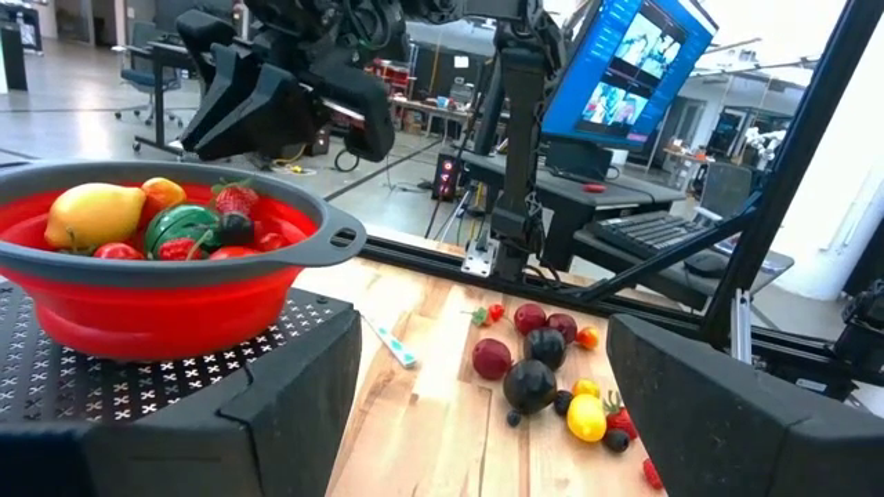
If you pan a magnifier downward starting at the photo's top edge, which of the yellow fruit near (x=97, y=209) or the berry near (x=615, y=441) does it pass over first? The yellow fruit.
With scissors working down from the picture's top, which of the berry or the yellow fruit near (x=97, y=209) do they reach first? The yellow fruit.
If pixel size alone were used to judge real size, would that method underestimate or overestimate the yellow fruit near (x=97, y=209) relative to the berry? Overestimate.
If a cloth is pulled across the picture starting from the right edge, which gets covered first: the berry or the yellow fruit near (x=97, y=209)? The berry.
Scanning the image from right to left, would you reach the berry after or before the gripper? Before.
Suppose the image is mirrored across its vertical midline. Is the yellow fruit near (x=97, y=209) then left or right of centre? Right.
